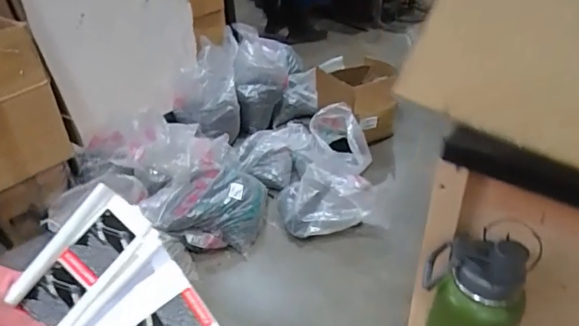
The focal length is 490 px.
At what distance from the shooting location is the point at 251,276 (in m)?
1.552

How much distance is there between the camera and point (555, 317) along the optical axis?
55.1 cm

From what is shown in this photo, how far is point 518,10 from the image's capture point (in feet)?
1.538

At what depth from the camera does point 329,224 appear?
164.0 cm

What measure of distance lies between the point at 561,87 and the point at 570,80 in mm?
17

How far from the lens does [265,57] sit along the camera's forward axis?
7.188ft

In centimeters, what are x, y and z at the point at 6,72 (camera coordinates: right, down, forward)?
(-77.0, -24.7, 132.7)

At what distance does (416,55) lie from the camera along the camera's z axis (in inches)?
21.34

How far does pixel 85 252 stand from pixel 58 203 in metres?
1.294

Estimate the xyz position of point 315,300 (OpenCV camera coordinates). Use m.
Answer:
(0.077, 0.415, 1.468)

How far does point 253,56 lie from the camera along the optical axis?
2168mm

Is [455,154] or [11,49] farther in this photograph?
[11,49]

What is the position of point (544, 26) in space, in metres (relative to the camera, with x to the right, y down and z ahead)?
(0.265, -0.142, 0.508)

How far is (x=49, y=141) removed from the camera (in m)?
1.473

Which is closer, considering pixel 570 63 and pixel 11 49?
pixel 570 63

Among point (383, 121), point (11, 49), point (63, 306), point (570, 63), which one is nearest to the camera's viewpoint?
point (63, 306)

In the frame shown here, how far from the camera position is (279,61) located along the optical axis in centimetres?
219.5

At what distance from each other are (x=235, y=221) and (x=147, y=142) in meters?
0.426

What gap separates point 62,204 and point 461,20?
4.584 feet

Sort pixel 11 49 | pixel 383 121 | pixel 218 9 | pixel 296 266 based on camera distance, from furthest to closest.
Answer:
pixel 218 9
pixel 383 121
pixel 296 266
pixel 11 49

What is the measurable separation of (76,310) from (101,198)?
84mm

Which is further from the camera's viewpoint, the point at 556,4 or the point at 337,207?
the point at 337,207

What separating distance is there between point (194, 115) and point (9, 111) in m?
0.758
